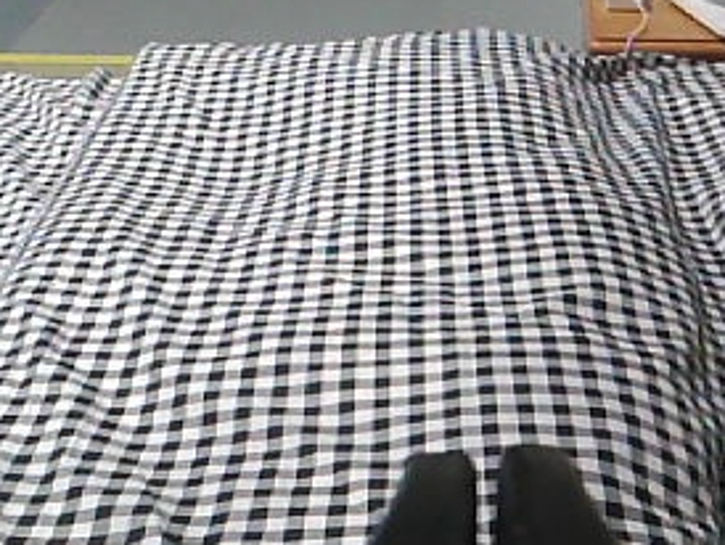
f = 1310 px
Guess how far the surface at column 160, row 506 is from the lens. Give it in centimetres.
72.8
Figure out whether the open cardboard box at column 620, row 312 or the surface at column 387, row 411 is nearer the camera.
Not found.
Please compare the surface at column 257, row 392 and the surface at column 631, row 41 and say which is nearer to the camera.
surface at column 257, row 392
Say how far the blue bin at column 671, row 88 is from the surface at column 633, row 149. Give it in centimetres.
Not visible.
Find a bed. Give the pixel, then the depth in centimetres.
column 302, row 265, 97.4 centimeters
